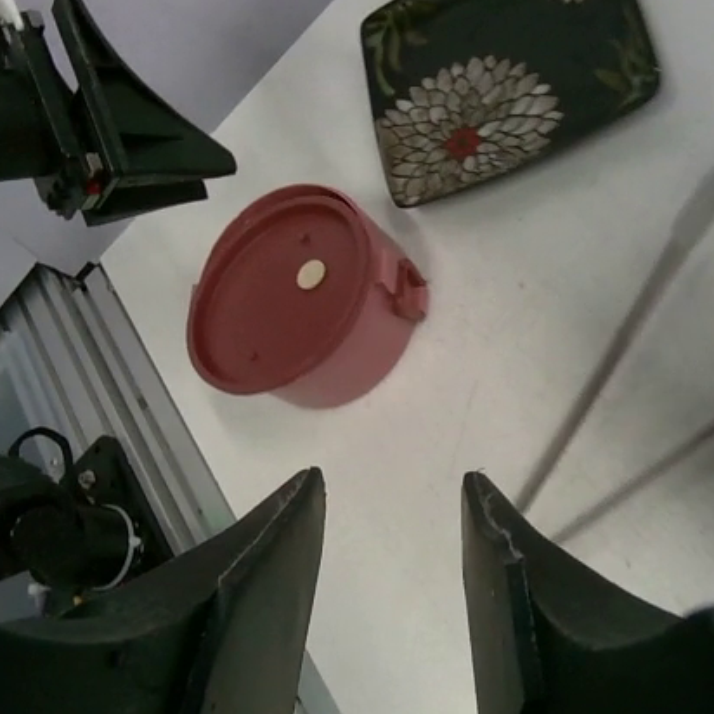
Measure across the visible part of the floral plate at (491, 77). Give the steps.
Physical span: about 19.6 cm
Opposite edges: (373, 111), (642, 21)
Apparent span = sqrt((642 - 373)^2 + (111 - 21)^2) = 284 px
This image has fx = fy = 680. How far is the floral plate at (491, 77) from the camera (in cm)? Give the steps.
Distance = focal length * physical span / apparent span = 680 * 19.6 / 284 = 46.9 cm
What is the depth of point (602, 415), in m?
0.404
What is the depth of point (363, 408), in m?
0.479
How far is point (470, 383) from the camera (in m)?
0.446
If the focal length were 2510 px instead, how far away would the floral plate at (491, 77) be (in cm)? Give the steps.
Distance = focal length * physical span / apparent span = 2510 * 19.6 / 284 = 173.2 cm
